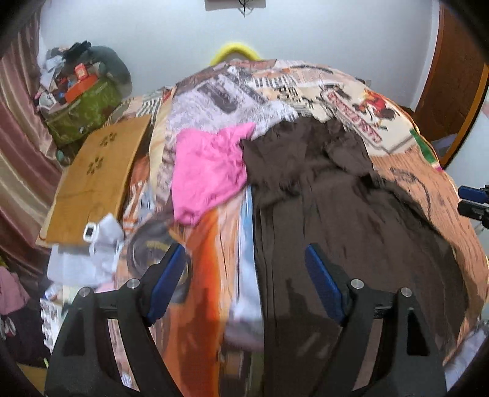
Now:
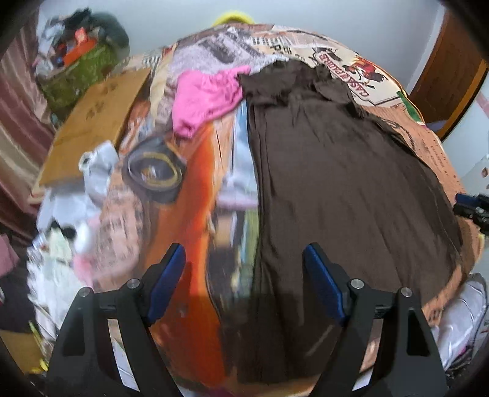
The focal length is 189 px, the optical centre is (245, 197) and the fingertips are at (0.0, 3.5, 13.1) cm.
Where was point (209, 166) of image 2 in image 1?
[214, 282]
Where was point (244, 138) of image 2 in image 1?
[250, 258]
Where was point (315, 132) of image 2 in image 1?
[328, 241]
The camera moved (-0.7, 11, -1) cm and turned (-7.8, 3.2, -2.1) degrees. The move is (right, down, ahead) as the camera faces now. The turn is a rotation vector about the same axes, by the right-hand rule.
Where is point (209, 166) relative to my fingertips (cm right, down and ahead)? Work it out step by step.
Match in image 1: (214, 282)
Lens distortion: too large to triangulate
Depth by eye ~ 22.3 cm
Right of the camera ~ -4.4 cm
Down from the camera ~ -3.7 cm
From the fingertips = (right, down, depth) - fingertips = (-4.4, -3.7, 22.3) - (0.0, 3.5, 13.1) = (-4.4, -7.2, 9.2) cm
Is that point where the fingertips would close? no
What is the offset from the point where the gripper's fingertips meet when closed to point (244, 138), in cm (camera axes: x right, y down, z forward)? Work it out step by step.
Match in image 1: (250, 258)
Lens distortion: small
Corrected for the turn = (250, 258) rotated by (7.8, -3.2, 2.1) degrees = (238, 231)
Disparity in y = 231 - 138 = 93 px
Pixels from centre = 231 - 197 = 34 px
Depth = (focal length * move down - pixels from centre * move ahead) / disparity = (189 * 11 - 34 * (-1)) / 93 = (2079 - (-34)) / 93 = 2113 / 93 = 22.7 cm
Right of the camera ~ -0.1 cm
Down from the camera ~ -7.3 cm
From the fingertips = (right, down, depth) - fingertips = (-0.1, -7.3, 22.7) - (0.0, 3.5, 13.1) = (-0.1, -10.8, 9.6) cm
Is that point where the fingertips would close? no
